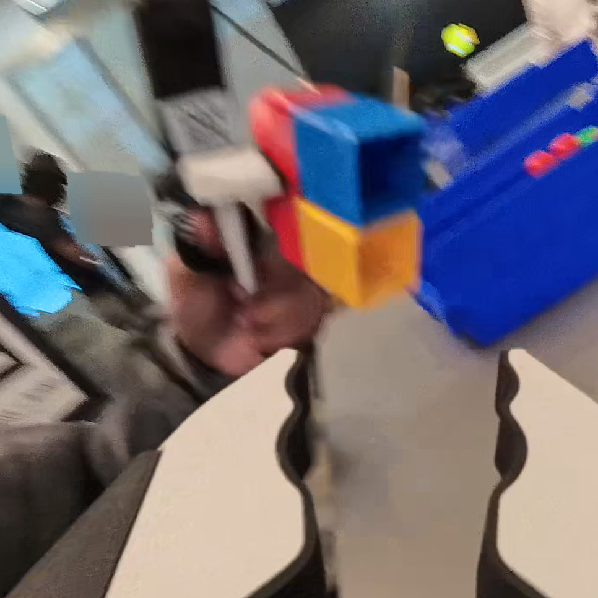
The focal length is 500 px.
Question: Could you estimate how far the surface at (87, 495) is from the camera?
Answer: 410 mm

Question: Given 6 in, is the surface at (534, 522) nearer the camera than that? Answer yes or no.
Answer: yes

